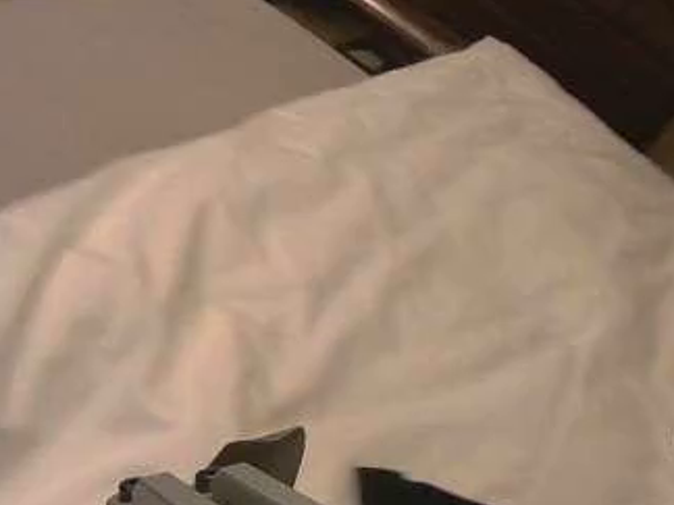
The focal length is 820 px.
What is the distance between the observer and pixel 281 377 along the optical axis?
534mm

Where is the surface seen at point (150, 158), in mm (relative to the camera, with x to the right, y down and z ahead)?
(-151, -77, 702)

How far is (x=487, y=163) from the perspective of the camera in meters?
1.061

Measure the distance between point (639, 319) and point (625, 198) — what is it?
395 mm

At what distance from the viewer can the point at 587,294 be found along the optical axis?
87.5 centimetres

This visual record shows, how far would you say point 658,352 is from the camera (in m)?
0.873

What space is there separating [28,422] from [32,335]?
2.09 inches

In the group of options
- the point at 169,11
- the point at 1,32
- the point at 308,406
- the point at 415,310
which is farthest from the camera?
the point at 169,11

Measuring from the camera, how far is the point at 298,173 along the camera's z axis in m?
0.771

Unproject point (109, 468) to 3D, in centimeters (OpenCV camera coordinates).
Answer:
(-11.3, 10.9, 42.9)

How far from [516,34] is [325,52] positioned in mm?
1550

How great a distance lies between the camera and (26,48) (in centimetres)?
103.8

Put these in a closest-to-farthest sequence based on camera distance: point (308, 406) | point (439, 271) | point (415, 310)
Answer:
point (308, 406) → point (415, 310) → point (439, 271)

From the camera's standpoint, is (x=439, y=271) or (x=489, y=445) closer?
(x=489, y=445)

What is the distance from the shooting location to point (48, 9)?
3.765 ft

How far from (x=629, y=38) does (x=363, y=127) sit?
2179mm

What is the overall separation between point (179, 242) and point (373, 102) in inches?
20.98

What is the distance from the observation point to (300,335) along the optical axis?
22.85 inches

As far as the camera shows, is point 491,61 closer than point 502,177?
No

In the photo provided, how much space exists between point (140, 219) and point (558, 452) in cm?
35.5

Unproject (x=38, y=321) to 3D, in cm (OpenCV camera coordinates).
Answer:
(-16.3, 3.8, 48.0)

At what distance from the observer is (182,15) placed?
54.58 inches

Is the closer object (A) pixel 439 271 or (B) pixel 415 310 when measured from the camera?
(B) pixel 415 310
